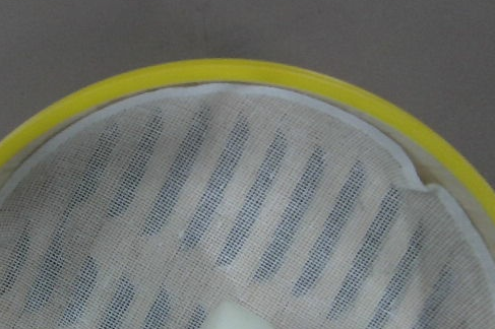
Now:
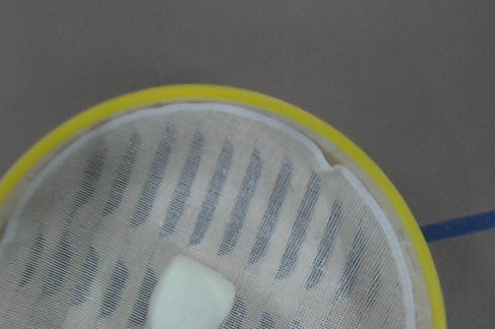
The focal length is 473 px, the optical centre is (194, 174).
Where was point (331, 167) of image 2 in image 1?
[424, 185]
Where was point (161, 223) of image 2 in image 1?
[181, 235]
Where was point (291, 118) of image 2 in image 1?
[380, 116]
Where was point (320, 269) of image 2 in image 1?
[387, 313]
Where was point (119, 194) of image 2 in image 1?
[130, 192]
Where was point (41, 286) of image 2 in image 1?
[23, 300]
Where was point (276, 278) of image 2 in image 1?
[327, 319]
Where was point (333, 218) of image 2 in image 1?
[413, 250]
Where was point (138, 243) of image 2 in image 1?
[150, 257]
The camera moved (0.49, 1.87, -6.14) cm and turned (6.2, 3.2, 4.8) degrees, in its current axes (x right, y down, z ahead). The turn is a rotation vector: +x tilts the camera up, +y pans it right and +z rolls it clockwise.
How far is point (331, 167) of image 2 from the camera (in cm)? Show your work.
In image 1: (424, 185)
Lens distortion: small
Without the rotation = (424, 185) rotated by (-6.2, -3.2, -4.8) degrees = (396, 218)
Parallax in x = 396 - 331 = 65 px
Pixels from centre = 396 - 194 = 202 px
Depth = (focal length · move right - pixels from centre · move ahead) / parallax = (473 · 0.49 - 202 · (-6.14)) / 65 = (231.77 - (-1240.28)) / 65 = 1472.05 / 65 = 22.6 cm
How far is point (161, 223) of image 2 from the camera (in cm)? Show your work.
In image 1: (181, 235)
Lens distortion: small
Without the rotation = (181, 235) rotated by (-6.2, -3.2, -4.8) degrees = (161, 290)
Parallax in y = 290 - 223 = 67 px
Pixels from centre = 290 - 174 = 116 px
Depth = (focal length · move down - pixels from centre · move ahead) / parallax = (473 · 1.87 - 116 · (-6.14)) / 67 = (884.51 - (-712.24)) / 67 = 1596.75 / 67 = 23.8 cm
